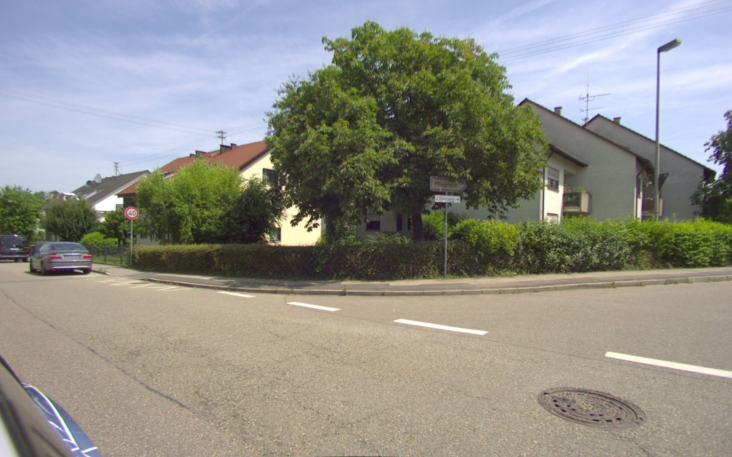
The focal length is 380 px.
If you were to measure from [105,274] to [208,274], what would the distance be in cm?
639

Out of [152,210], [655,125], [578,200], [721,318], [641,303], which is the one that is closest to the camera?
[721,318]

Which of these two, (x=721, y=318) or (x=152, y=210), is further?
(x=152, y=210)

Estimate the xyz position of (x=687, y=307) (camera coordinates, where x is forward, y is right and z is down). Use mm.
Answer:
(7434, 6396, 1527)

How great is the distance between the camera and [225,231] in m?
25.4

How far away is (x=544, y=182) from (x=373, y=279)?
7.43 meters

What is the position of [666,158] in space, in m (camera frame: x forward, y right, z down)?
(30.21, 24.32, -5.32)

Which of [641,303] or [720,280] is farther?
[720,280]

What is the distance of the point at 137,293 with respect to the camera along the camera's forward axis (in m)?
10.7

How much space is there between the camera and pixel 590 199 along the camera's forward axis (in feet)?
85.4

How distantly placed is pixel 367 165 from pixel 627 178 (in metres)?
22.9

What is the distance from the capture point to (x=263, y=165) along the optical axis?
34708 mm

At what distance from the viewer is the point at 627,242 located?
13.4m

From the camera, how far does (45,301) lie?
9153 mm

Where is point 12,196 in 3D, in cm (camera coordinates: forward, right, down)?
(5045, -4620, -401)

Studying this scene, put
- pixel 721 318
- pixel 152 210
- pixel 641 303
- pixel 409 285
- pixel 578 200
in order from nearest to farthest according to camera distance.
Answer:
1. pixel 721 318
2. pixel 641 303
3. pixel 409 285
4. pixel 578 200
5. pixel 152 210

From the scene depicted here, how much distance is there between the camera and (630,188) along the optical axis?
82.5 ft

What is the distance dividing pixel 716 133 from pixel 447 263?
30.9 metres

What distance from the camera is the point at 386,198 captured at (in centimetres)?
1122

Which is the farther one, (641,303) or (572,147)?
(572,147)

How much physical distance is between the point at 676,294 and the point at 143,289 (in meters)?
14.6

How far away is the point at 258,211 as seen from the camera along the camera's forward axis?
27.5 m

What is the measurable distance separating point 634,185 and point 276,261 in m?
24.6
